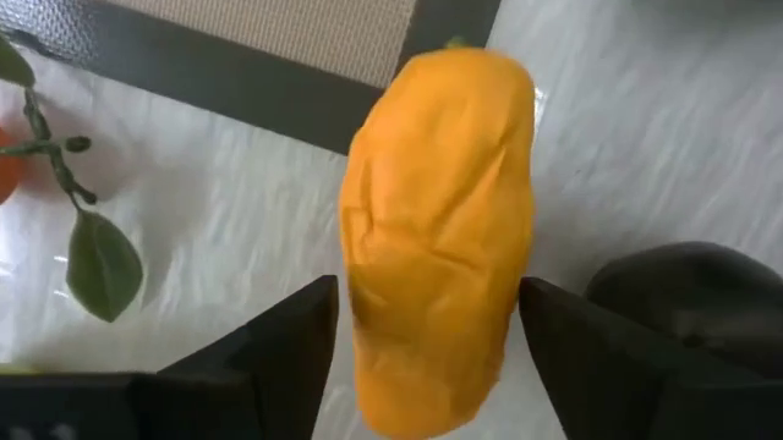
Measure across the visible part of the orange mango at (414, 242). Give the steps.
Actual size ≈ 4.6 cm
Opposite edges: (341, 242), (529, 244)
Size in the image = √((529 − 341)² + (244 − 242)²) = 188 px
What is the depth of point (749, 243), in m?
0.14
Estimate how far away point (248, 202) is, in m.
0.16
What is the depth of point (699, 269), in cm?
10.5
